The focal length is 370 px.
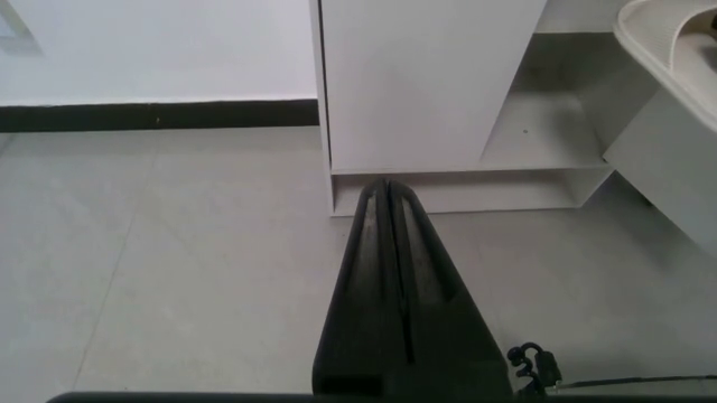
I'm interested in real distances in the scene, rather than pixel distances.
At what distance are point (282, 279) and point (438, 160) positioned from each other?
31.0cm

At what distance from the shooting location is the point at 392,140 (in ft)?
1.653

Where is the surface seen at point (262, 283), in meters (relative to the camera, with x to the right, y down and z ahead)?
(-0.150, 0.121, 0.589)

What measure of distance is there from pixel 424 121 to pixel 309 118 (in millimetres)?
345

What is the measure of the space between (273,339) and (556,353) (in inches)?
16.42

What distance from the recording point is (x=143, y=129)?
0.755 metres

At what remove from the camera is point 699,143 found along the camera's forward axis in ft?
1.429

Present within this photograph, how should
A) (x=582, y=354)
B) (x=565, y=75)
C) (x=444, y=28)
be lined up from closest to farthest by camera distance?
(x=444, y=28) < (x=582, y=354) < (x=565, y=75)

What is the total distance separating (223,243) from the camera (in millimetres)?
627

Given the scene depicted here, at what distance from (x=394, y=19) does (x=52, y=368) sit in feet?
2.125

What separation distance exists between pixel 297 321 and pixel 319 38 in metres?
0.396

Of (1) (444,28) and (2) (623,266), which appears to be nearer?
(1) (444,28)

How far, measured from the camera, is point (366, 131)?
1.596ft

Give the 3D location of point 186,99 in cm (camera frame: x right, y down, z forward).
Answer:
(-33.4, -21.6, 71.6)

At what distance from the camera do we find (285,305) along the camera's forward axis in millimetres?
570

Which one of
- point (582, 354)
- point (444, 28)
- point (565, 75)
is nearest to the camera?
point (444, 28)

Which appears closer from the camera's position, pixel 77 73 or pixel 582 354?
pixel 582 354

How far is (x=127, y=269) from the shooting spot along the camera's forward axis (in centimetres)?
59.8

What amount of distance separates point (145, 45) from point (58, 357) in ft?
1.688

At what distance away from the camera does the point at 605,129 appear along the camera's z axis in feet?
1.846

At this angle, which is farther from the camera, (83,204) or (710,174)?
(83,204)

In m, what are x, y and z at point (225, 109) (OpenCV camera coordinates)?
(-0.263, -0.201, 0.734)

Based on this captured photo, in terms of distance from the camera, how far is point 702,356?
536mm
